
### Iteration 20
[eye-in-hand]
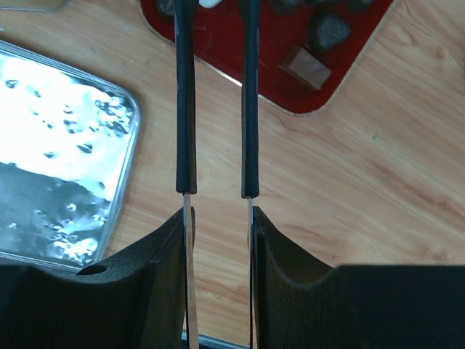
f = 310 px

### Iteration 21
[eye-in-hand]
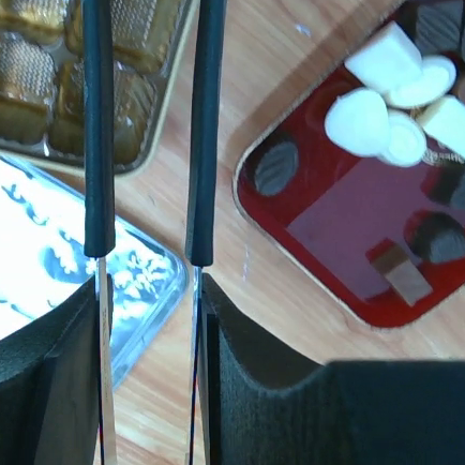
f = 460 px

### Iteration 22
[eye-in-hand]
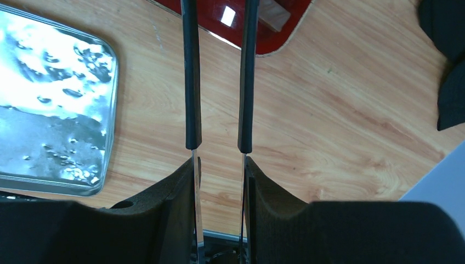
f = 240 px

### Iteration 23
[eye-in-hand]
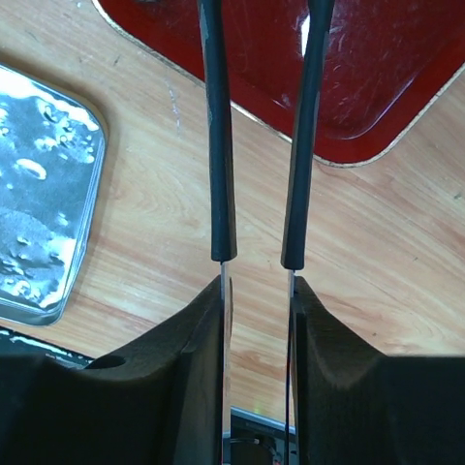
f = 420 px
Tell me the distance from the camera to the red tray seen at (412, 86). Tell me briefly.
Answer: I'd estimate 0.217 m.
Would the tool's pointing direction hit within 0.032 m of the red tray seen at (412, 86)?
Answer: No.
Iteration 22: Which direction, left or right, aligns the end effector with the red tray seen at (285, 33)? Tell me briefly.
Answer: I'd say right.
